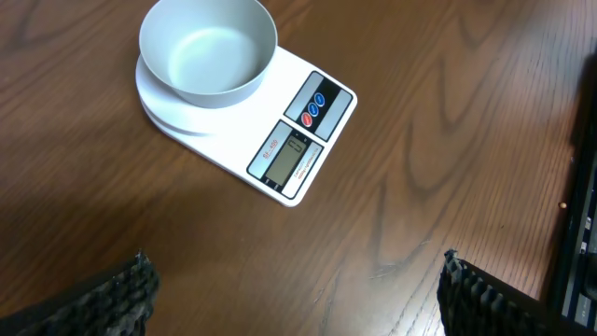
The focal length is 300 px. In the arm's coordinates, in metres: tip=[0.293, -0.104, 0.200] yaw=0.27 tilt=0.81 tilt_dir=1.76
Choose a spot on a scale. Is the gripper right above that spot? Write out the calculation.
Scale: pixel (266, 136)
Where the gripper would land: (280, 278)
Error right in the picture ≈ -0.020 m
Error up in the picture ≈ 0.136 m
Picture right, in the arm's axes = (cos(yaw), sin(yaw)) = (cos(0.27), sin(0.27)) = (0.964, 0.267)
Picture up, in the arm's axes = (-sin(yaw), cos(yaw)) = (-0.267, 0.964)
Move = error right * picture right + error up * picture up = -0.020 * (0.964, 0.267) + 0.136 * (-0.267, 0.964) = (-0.056, 0.126) m
Goal = tip + move = (0.293, -0.104) + (-0.056, 0.126) = (0.237, 0.022) m
Length of the move = sqrt((-0.056)^2 + 0.126^2) = 0.138 m
Lined up (within 0.02 m)? 0.138 >= 0.02, so no
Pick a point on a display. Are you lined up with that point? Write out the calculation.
Display: pixel (291, 152)
Where the gripper would land: (280, 278)
Error right in the picture ≈ 0.007 m
Error up in the picture ≈ 0.122 m
Picture right, in the arm's axes = (cos(yaw), sin(yaw)) = (cos(0.27), sin(0.27)) = (0.964, 0.267)
Picture up, in the arm's axes = (-sin(yaw), cos(yaw)) = (-0.267, 0.964)
Move = error right * picture right + error up * picture up = 0.007 * (0.964, 0.267) + 0.122 * (-0.267, 0.964) = (-0.026, 0.119) m
Goal = tip + move = (0.293, -0.104) + (-0.026, 0.119) = (0.267, 0.015) m
Length of the move = sqrt((-0.026)^2 + 0.119^2) = 0.122 m
Lined up (within 0.02 m)? 0.122 >= 0.02, so no
